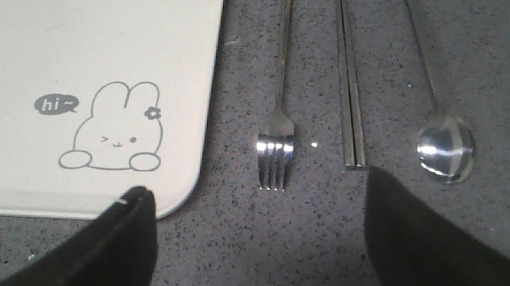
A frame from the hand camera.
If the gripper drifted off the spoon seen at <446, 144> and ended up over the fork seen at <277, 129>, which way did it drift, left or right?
Left

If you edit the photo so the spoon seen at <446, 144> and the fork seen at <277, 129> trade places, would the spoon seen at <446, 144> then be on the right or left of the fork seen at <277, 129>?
Left

